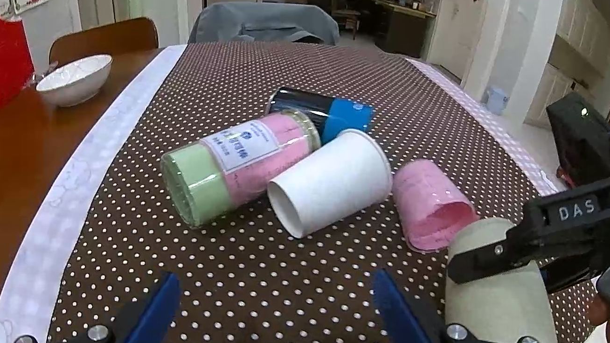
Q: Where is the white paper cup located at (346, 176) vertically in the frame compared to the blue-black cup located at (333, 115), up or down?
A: down
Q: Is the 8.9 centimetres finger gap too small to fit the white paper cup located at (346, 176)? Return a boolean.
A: false
